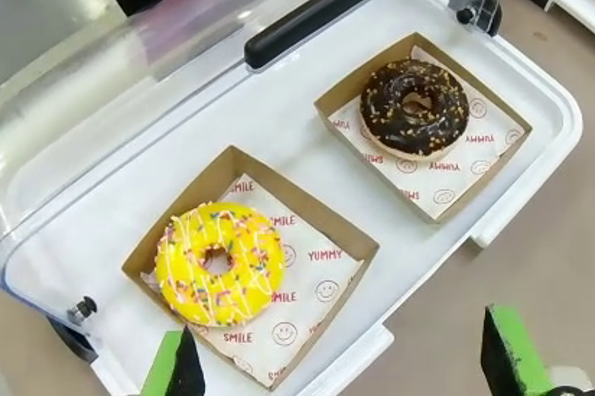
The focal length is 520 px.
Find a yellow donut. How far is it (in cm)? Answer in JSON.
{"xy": [205, 298], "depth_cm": 34.6}
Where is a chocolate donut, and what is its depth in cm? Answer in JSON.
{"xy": [415, 103], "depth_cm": 43.7}
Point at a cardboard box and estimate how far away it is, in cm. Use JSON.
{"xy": [350, 85], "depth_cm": 44.7}
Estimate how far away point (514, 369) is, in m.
0.10
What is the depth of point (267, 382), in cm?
34.4
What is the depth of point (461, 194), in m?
0.42
